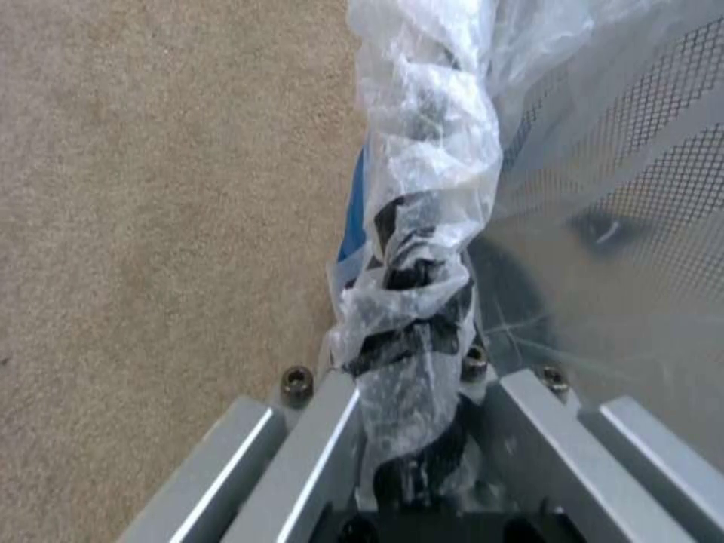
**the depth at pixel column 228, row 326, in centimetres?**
29 centimetres.

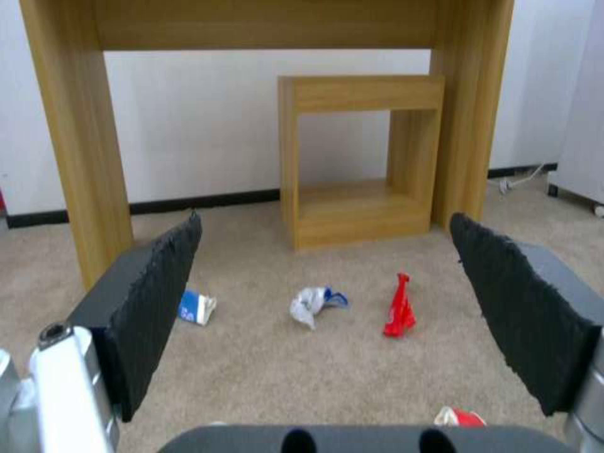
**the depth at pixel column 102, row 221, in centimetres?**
98 centimetres.

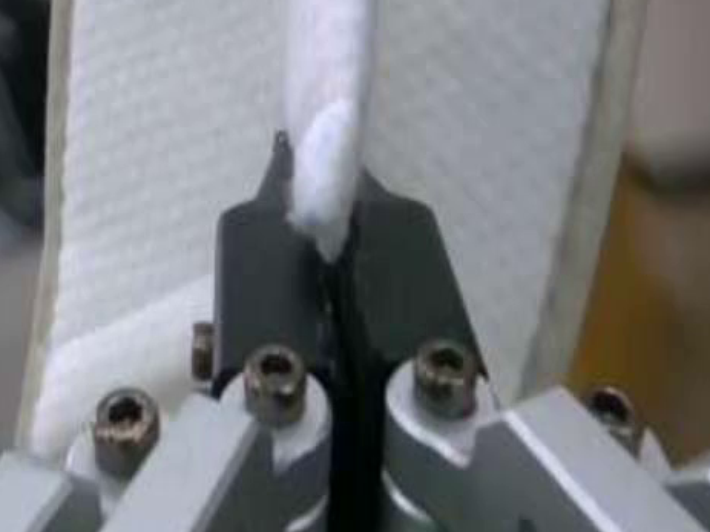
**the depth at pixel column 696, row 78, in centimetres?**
116 centimetres.

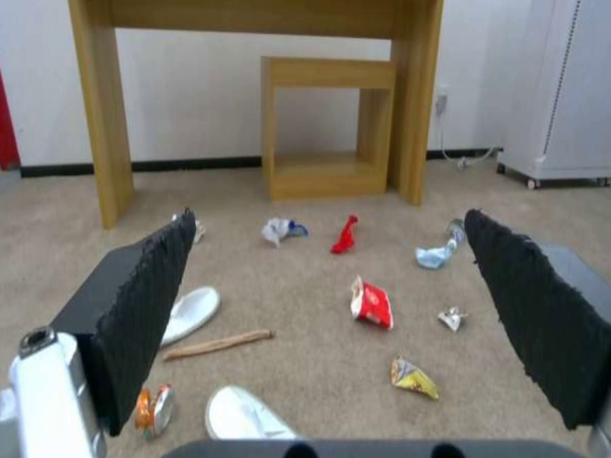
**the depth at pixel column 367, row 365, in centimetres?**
75 centimetres.

